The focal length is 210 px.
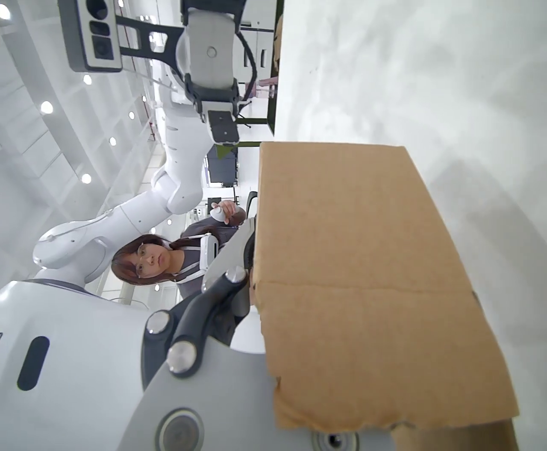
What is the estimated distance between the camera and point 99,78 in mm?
4723

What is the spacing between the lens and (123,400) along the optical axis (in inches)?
10.56

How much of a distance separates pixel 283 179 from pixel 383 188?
0.151 ft

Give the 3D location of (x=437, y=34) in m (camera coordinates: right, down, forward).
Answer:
(0.116, -0.122, 0.123)

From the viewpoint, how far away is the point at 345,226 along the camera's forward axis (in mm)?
78

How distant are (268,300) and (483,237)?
14.1 cm

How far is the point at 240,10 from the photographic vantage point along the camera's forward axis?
0.486ft

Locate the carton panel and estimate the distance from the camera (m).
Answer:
(362, 277), 0.066 m

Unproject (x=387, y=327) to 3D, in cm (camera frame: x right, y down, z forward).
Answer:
(3.5, 3.3, 5.7)

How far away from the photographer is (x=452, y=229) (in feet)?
0.43

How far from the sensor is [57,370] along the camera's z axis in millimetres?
250

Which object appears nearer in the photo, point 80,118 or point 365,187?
point 365,187

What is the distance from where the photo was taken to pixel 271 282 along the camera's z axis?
2.55 inches

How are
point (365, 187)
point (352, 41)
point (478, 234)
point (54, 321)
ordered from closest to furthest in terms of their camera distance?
point (365, 187) < point (478, 234) < point (352, 41) < point (54, 321)

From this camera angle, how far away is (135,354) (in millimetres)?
307

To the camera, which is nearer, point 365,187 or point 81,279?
point 365,187

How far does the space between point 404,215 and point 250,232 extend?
0.07m

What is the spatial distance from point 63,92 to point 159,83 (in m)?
5.97
